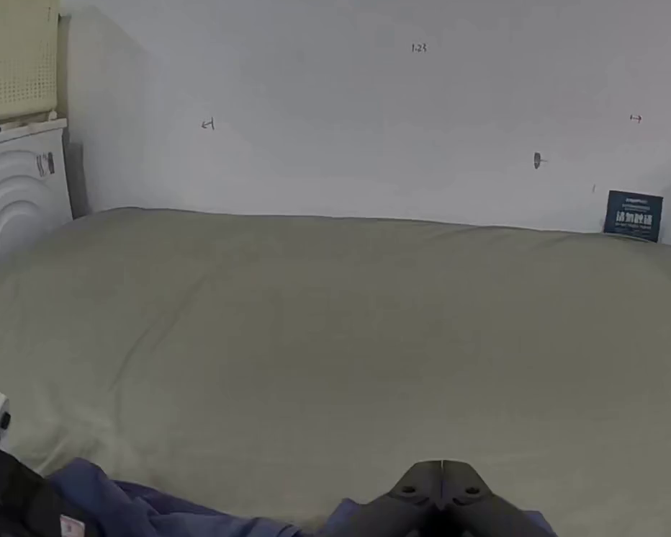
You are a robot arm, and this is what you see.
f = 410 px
* **point x=200, y=40 z-depth (centimeters):** 112.9
* **point x=194, y=205 z-depth (centimeters):** 132.4
* **point x=160, y=380 z-depth (centimeters):** 44.6
* **point x=651, y=377 z-depth (centimeters):** 36.3
